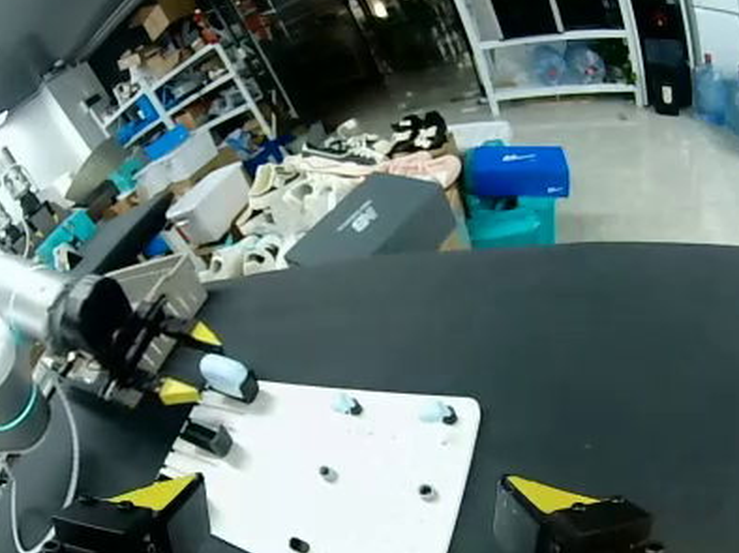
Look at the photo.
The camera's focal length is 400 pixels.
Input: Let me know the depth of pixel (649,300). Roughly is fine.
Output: 29 centimetres.
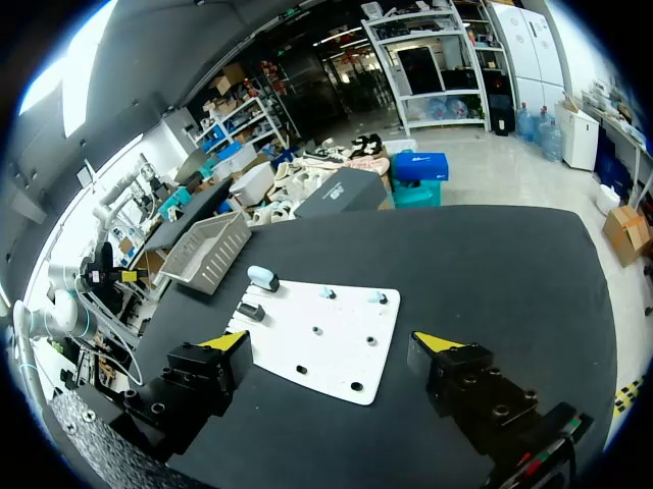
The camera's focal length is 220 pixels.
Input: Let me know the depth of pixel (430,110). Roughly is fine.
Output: 222 centimetres.
